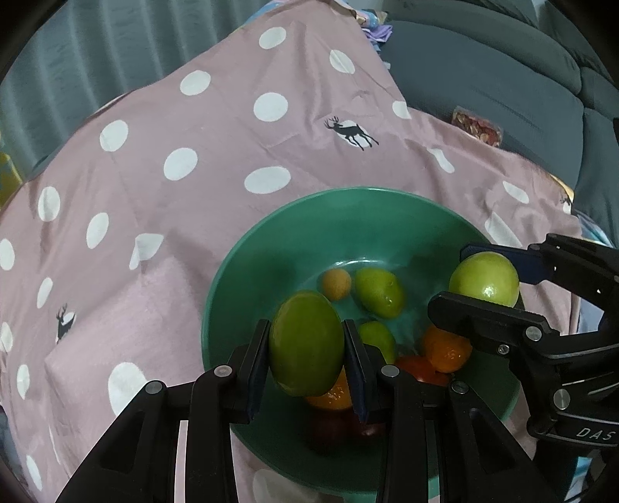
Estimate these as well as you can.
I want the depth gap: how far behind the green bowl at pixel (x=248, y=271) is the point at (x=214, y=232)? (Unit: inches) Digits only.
4.3
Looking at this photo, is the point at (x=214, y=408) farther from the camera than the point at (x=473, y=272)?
no
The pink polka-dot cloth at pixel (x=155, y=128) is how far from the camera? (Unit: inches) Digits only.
13.5
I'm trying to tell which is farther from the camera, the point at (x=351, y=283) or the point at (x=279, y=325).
point at (x=351, y=283)
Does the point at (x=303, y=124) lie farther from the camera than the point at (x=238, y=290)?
yes
